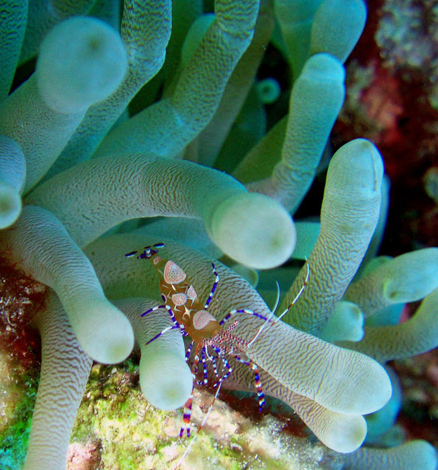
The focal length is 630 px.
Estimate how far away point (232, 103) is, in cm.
10.2
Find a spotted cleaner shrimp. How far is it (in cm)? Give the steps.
Pixel: (203, 326)
Opposite edges: (152, 246), (260, 409)
Span in the image = √((260 - 152)² + (409 - 246)²) = 196 px
Actual span ≈ 2.7 cm
Distance = focal length × actual span / span in the image = 630 × 2.7 / 196 = 8.7 cm
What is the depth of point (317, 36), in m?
0.090
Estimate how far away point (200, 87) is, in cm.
8.6
